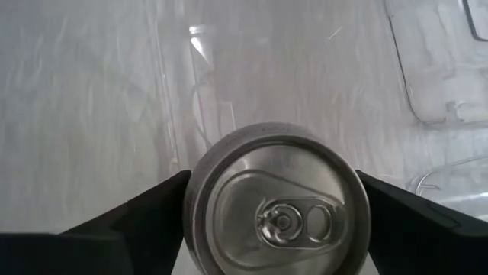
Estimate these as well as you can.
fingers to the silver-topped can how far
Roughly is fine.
35 mm
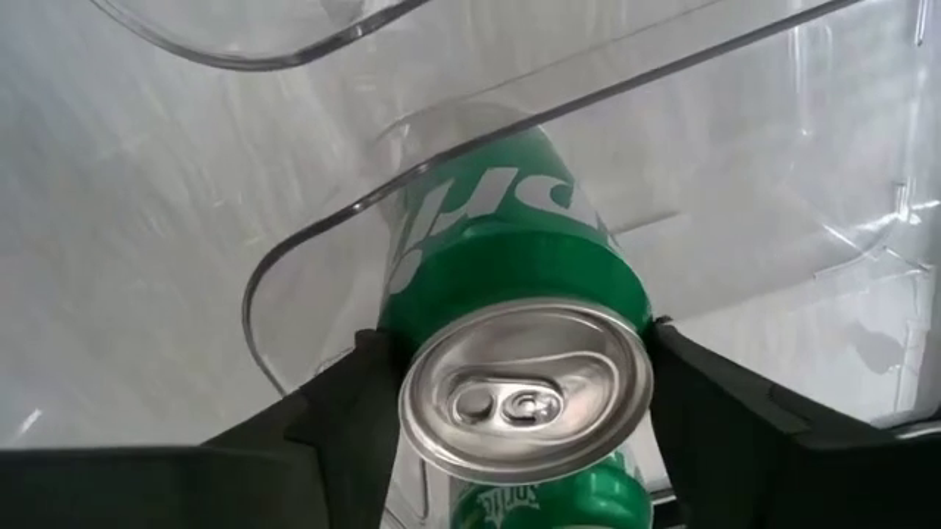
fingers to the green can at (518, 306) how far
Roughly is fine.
23 mm
